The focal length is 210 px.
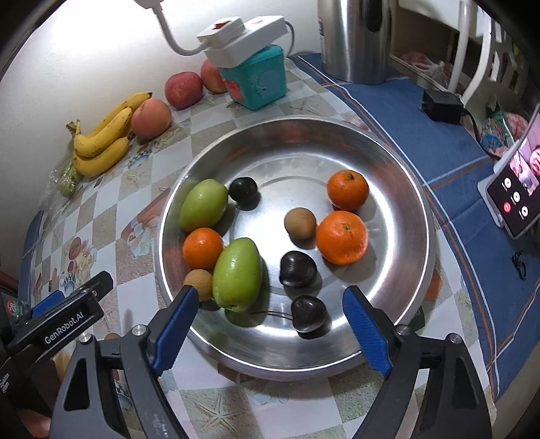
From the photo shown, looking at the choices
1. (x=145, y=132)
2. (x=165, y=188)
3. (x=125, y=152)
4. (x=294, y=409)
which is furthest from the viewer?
(x=125, y=152)

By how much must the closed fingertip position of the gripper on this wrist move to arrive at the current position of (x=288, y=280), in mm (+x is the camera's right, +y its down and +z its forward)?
(13, -2, 17)

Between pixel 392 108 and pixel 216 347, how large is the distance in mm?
354

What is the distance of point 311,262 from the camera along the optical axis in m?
0.148

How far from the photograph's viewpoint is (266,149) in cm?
21.1

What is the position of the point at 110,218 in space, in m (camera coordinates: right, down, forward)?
(-0.229, -0.020, 0.235)

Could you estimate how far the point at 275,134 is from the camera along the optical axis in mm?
203

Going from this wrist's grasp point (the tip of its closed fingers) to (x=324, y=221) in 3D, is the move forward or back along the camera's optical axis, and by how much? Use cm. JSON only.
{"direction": "forward", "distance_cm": 2.1}

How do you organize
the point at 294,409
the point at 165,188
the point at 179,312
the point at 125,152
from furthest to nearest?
the point at 125,152
the point at 165,188
the point at 294,409
the point at 179,312

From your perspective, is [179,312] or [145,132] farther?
[145,132]

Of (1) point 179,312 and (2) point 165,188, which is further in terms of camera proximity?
(2) point 165,188

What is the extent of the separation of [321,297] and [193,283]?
10.0 centimetres

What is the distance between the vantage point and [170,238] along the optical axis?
6.80 inches

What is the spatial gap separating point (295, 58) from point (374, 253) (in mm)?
430

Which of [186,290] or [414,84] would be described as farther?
[414,84]

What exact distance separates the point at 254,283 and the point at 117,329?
18.4 cm

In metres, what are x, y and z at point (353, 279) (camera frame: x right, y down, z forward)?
(0.068, 0.038, 0.154)

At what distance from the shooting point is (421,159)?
18.4cm

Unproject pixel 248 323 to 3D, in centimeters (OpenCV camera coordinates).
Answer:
(-1.7, 7.3, 15.4)

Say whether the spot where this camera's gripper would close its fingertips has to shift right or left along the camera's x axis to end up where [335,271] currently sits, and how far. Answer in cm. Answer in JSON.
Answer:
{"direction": "right", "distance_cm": 5.3}

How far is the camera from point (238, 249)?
150 millimetres

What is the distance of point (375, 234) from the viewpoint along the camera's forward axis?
0.536ft

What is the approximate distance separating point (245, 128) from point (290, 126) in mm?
47

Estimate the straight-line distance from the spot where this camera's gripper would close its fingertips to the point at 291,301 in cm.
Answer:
3.8

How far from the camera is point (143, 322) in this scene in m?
0.171

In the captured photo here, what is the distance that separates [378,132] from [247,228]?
0.645 ft

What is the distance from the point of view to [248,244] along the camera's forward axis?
0.154 meters
